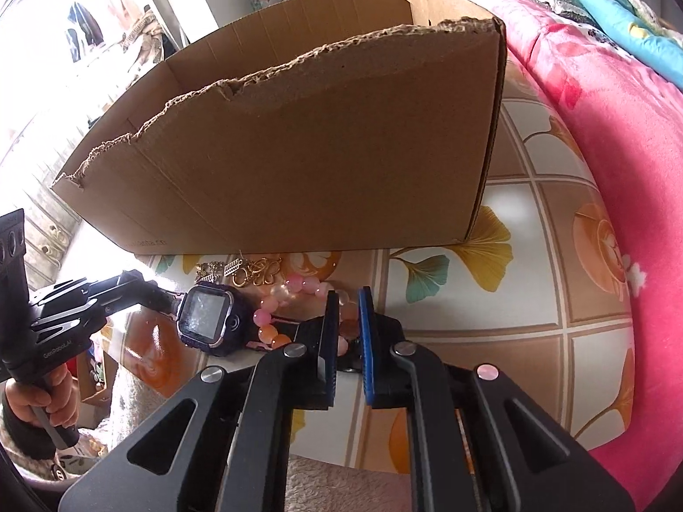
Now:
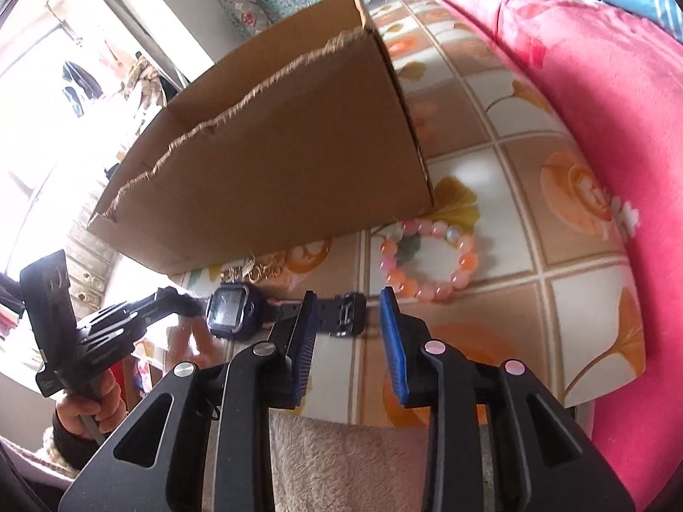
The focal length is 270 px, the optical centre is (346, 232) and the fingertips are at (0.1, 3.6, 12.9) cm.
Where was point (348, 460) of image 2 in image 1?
[332, 492]
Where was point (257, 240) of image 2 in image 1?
[249, 236]
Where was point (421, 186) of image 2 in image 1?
[466, 212]
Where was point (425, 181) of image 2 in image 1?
[473, 207]
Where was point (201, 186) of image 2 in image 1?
[197, 163]
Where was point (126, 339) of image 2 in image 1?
[82, 332]
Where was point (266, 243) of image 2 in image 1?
[259, 242]
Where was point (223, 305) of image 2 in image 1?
[200, 310]
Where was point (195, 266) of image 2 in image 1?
[168, 251]
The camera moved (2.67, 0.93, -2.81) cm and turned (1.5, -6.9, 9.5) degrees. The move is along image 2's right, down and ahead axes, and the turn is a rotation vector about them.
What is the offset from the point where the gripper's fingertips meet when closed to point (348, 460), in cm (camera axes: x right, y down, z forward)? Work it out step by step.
In image 1: (332, 492)
Lens distortion: too large to triangulate
Depth by eye: about 12.3 cm
Right of the camera: about 0.1 cm
Down from the camera: about 14.1 cm
From the fingertips = (right, down, depth) - fingertips = (0.1, 14.1, 12.3) - (0.1, 3.6, 12.9) = (0.0, 10.5, -0.6) cm
Would the fingertips close on that exact spot? no
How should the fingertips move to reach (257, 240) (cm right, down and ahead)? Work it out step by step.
In image 1: (249, 236)
Lens distortion: small
Without the rotation = (249, 236) rotated by (-1.5, 6.9, -9.5) degrees = (287, 256)
Parallax in x = 287 - 257 = 30 px
Pixels from centre = 287 - 346 = -59 px
Depth = (focal length * move right - pixels from centre * move ahead) / parallax = (270 * 2.67 - (-59) * (-2.81)) / 30 = (720.9 - 165.79) / 30 = 555.11 / 30 = 18.5 cm
Right of the camera: about -6.4 cm
Down from the camera: about 0.5 cm
From the fingertips = (right, down, depth) - fingertips = (-6.4, 0.5, 18.5) - (0.1, 3.6, 12.9) = (-6.5, -3.1, 5.6) cm
Would the fingertips close on that exact spot? no
